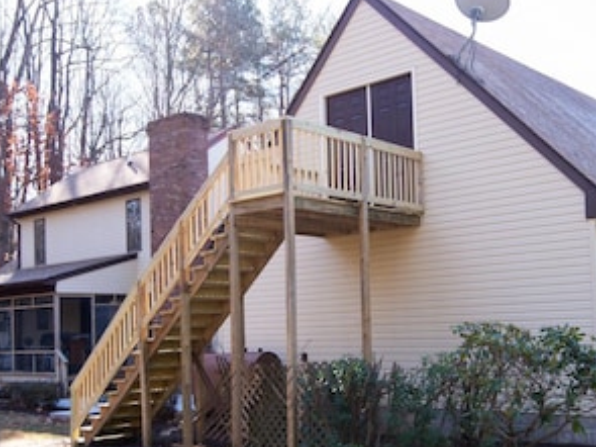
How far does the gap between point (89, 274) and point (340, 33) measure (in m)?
9.59

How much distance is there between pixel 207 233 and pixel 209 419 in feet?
9.37

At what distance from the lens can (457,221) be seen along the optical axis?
10810 millimetres

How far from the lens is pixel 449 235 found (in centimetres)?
1089

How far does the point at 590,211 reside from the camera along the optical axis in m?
9.12

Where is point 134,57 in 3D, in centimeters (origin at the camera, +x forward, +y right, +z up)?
(3030, -629, 638)

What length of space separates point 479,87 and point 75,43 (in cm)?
2297

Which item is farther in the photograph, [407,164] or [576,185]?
[407,164]

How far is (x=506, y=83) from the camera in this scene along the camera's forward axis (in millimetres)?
12182

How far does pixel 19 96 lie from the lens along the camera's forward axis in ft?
93.8

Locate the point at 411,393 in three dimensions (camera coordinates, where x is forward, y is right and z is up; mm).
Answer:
(8267, 1296, -1940)

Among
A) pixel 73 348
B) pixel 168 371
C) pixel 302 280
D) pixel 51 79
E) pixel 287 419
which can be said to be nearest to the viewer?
pixel 287 419

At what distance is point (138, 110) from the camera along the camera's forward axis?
30.8 meters

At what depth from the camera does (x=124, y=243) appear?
20.4 metres

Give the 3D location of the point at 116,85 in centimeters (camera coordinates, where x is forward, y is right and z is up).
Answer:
(3126, -723, 545)

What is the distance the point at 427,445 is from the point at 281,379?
7.44ft

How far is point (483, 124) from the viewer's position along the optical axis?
10642 mm

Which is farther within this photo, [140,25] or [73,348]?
[140,25]

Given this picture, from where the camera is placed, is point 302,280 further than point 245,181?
Yes

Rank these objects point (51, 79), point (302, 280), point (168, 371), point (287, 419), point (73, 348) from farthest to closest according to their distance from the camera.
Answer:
point (51, 79)
point (73, 348)
point (302, 280)
point (168, 371)
point (287, 419)

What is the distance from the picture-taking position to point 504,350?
23.1 ft

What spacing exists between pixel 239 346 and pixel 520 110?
5.27m

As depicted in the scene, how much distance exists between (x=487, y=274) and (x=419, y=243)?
1.33 m
